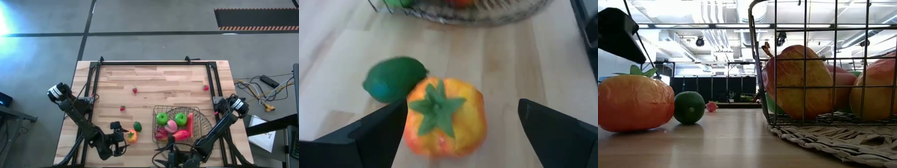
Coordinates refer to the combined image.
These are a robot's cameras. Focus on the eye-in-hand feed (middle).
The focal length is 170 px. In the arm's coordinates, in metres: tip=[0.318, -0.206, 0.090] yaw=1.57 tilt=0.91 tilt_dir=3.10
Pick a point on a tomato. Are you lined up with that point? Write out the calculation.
Tomato: pixel (446, 117)
Spot straight below the gripper: (460, 117)
Gap right in the image ≈ -0.010 m
Gap up in the image ≈ -0.001 m
Image right, in the arm's axes = (cos(yaw), sin(yaw)) = (cos(1.57), sin(1.57)) = (0.001, 1.000)
Image up, in the arm's axes = (-sin(yaw), cos(yaw)) = (-1.000, 0.001)
Move = gap right × image right + gap up × image up = -0.010 × (0.001, 1.000) + (-0.001) × (-1.000, 0.001) = (0.001, -0.010) m
Target = tip + move = (0.318, -0.206) + (0.001, -0.010) = (0.319, -0.216) m
Length of the move = √(0.001² + (-0.010)²) = 0.010 m
Lined up (within 0.02 m)? 0.010 < 0.02, so yes
